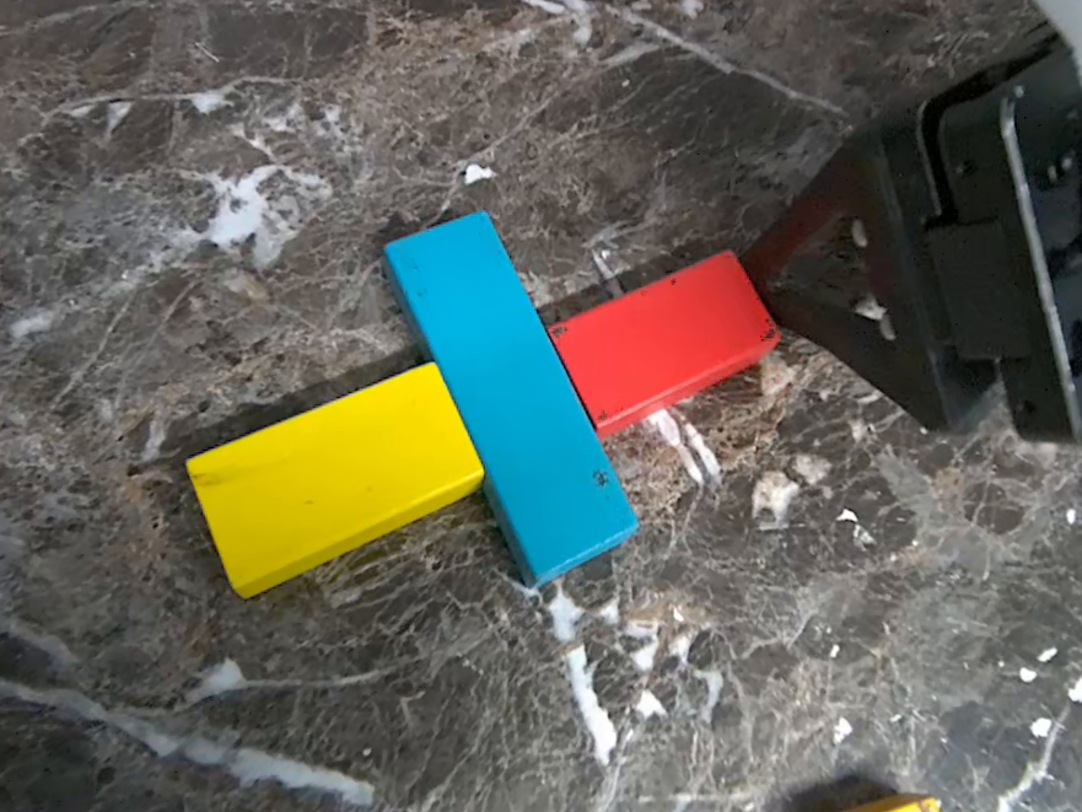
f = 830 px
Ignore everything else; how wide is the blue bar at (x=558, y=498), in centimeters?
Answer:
Approximately 2.8 centimeters.
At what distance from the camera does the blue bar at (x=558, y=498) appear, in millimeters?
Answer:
It's 201 millimeters away.
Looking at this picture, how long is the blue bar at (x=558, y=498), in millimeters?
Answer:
That's around 90 millimeters.
